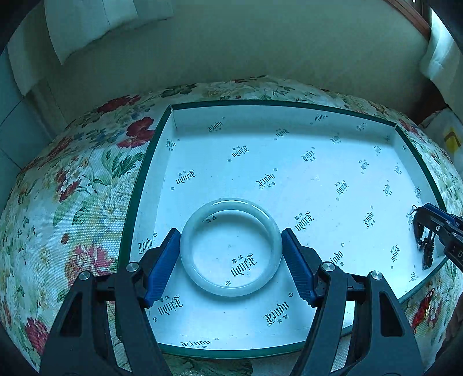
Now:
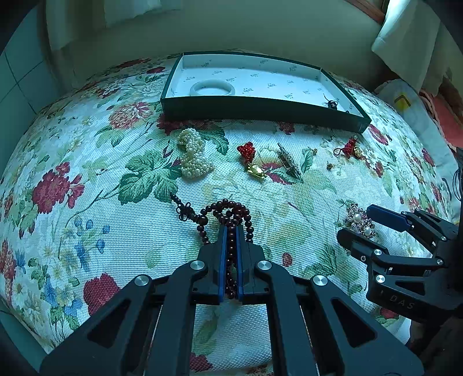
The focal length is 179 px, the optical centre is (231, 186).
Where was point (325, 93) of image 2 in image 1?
[403, 178]
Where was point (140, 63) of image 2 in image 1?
[125, 105]
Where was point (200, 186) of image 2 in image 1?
out of view
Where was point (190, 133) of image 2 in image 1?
out of view
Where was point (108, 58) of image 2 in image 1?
[91, 94]
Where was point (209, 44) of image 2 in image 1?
[223, 67]
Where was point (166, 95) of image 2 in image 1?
hidden
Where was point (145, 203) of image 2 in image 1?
out of view
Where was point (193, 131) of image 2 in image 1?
out of view
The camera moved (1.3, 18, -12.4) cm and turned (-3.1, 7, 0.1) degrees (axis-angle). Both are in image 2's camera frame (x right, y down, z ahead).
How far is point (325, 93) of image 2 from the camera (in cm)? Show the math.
Same point in image 1: (403, 178)
Lens distortion: too large to triangulate
Depth ≈ 30.9 cm
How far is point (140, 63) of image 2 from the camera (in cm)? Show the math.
Same point in image 1: (125, 105)
Lens distortion: too large to triangulate
Depth ≈ 38.0 cm
